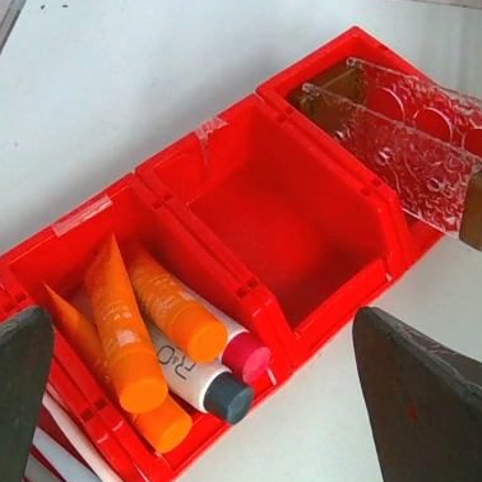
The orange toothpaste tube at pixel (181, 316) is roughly 0.030 m across.
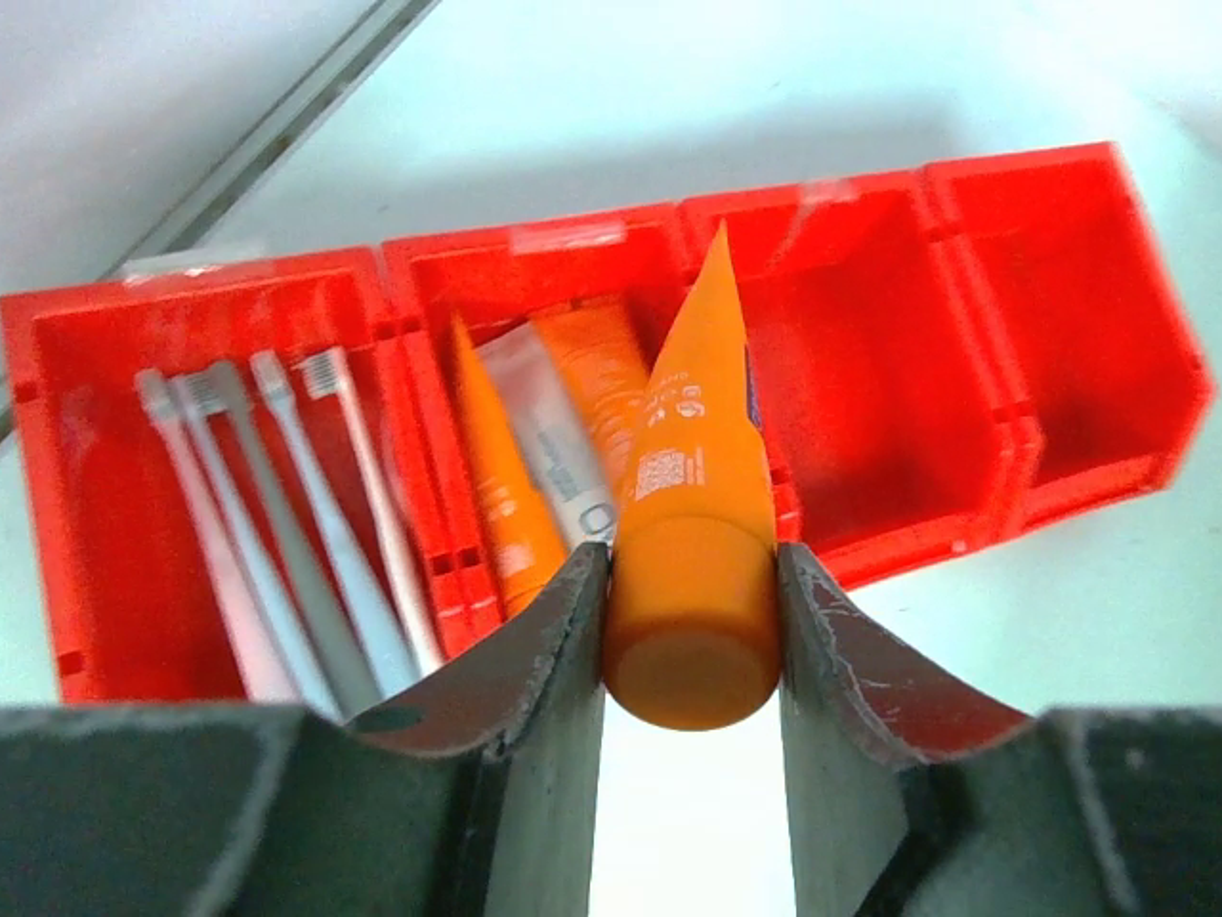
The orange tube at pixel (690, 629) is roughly 0.026 m across.
